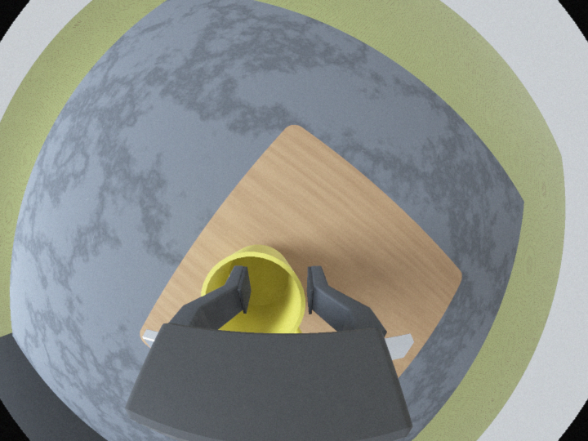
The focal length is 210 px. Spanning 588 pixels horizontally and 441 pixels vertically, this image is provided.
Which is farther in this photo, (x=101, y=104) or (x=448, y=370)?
(x=448, y=370)

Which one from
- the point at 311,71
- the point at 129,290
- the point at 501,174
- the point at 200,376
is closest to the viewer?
the point at 200,376

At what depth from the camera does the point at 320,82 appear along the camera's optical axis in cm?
25.8

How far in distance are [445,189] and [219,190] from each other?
0.324m

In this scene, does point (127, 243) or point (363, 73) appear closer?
point (127, 243)

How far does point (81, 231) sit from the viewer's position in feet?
0.666

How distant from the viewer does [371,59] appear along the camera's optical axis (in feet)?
0.899

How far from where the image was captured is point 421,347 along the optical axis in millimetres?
252

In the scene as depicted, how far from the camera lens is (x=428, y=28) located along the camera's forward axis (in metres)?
1.295

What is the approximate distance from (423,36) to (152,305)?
261.4cm

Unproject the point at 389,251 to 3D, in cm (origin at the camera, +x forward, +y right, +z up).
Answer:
(25.3, 12.2, -4.0)

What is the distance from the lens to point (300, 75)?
10.04 inches

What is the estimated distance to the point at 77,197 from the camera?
20.4 cm

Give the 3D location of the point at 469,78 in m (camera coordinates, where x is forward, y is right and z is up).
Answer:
(1.293, 1.767, 1.429)

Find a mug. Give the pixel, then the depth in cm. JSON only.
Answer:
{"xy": [265, 292], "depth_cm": 22.8}

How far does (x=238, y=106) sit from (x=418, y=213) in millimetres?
281

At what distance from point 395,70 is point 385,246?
30.1 centimetres

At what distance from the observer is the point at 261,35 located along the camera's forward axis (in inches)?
10.00
